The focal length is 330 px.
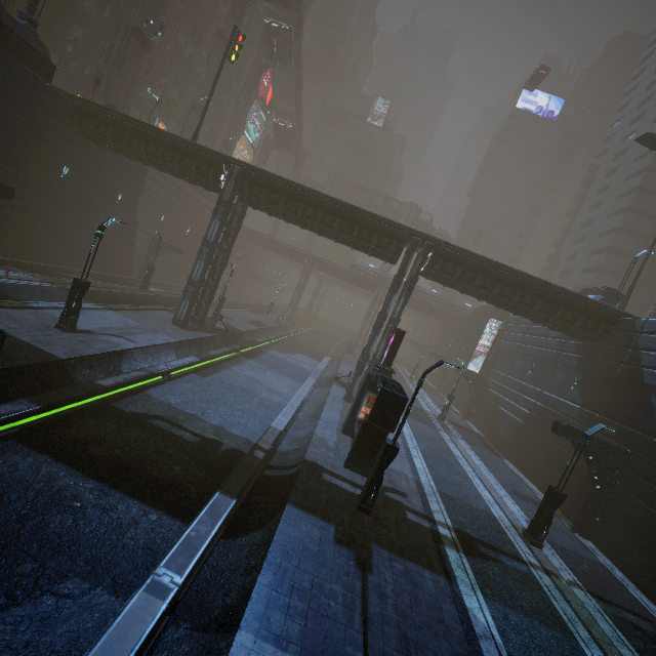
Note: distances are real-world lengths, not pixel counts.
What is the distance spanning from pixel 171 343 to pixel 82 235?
16.6 meters

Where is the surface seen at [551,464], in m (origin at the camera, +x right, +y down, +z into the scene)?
(14.31, 8.74, 20.95)

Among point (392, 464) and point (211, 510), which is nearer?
point (211, 510)

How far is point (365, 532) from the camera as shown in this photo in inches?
390

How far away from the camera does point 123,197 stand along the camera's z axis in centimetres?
3056

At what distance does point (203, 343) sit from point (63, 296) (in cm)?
858

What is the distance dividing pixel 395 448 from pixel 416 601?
3.79 m

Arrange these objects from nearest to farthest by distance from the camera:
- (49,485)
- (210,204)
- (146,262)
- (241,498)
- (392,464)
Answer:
(49,485) → (241,498) → (392,464) → (146,262) → (210,204)

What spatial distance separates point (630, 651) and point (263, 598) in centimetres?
1128

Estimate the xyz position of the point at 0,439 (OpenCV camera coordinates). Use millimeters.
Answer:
(-9056, 3075, 9070)

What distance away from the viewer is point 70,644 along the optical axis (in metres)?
5.62

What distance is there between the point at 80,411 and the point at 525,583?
16177 millimetres

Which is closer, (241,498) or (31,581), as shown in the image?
(31,581)

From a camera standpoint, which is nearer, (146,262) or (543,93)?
(146,262)

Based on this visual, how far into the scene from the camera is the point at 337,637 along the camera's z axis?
254 inches

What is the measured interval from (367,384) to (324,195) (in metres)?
12.5

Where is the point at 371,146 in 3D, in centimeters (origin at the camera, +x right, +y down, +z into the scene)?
(1044, -4361, 7862)

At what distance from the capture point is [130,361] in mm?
16203

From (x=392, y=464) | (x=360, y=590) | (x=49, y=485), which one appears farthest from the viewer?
(x=392, y=464)

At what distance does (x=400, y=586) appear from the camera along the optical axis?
8.38 m

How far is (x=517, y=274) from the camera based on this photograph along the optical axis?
68.2 ft

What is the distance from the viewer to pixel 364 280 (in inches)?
2216

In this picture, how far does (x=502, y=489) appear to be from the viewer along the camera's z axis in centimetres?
1842
